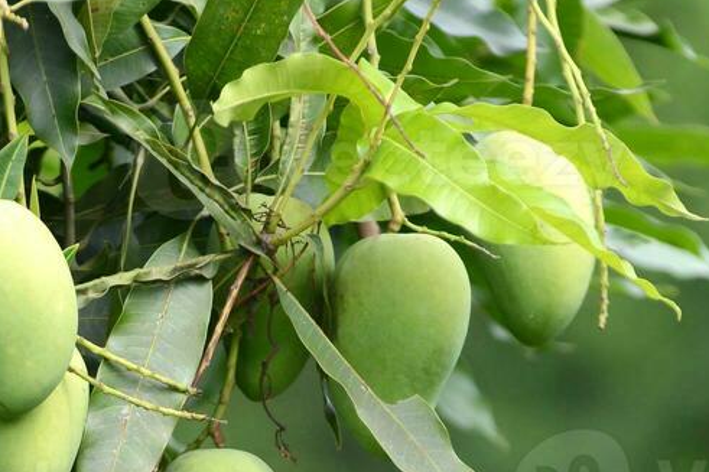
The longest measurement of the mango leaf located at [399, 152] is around 0.6 ft.
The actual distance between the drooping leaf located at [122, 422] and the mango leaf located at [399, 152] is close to 0.5 ft.
